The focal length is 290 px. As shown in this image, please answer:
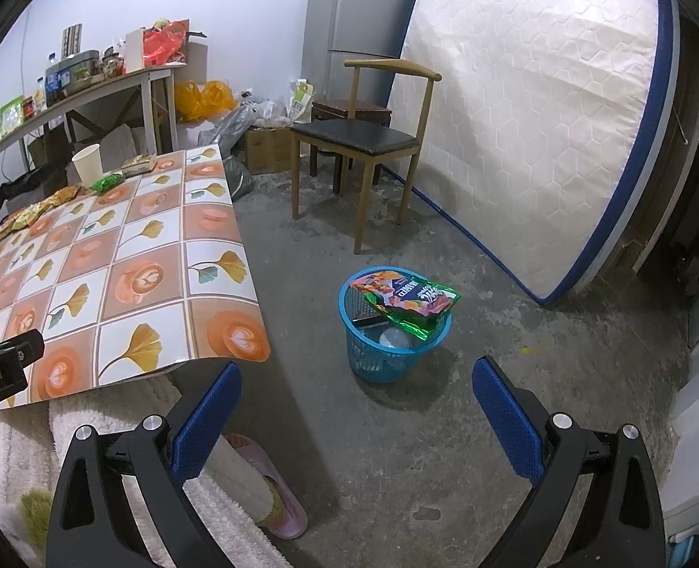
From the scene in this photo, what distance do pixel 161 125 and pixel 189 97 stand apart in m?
0.246

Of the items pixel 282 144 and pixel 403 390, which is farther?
pixel 282 144

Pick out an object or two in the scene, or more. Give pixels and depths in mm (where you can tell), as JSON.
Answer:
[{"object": "blue mesh basket", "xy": [381, 362]}, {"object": "slipper", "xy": [295, 523], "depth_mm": 416}, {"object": "mattress", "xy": [535, 129], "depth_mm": 817}, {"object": "large snack bag", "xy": [405, 302], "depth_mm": 556}]

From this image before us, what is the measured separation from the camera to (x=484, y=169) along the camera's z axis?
1093mm

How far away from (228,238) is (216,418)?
28.6cm

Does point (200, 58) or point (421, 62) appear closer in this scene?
point (421, 62)

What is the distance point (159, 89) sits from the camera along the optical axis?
113.8cm

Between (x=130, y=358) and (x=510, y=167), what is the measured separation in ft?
4.170

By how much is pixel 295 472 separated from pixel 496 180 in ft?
4.117

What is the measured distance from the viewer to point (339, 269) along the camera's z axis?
1.019 meters

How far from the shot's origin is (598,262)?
98.6 cm

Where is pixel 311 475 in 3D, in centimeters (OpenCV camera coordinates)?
(-8.7, 42.1, 52.7)

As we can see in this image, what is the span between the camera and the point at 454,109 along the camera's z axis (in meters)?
1.143

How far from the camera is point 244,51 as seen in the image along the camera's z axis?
154.6 cm

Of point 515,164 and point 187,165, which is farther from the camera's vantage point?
point 515,164

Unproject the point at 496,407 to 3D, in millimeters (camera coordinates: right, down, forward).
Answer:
(53, 44, 87)

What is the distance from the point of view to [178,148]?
139.6cm

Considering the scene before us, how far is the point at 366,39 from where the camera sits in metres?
1.326
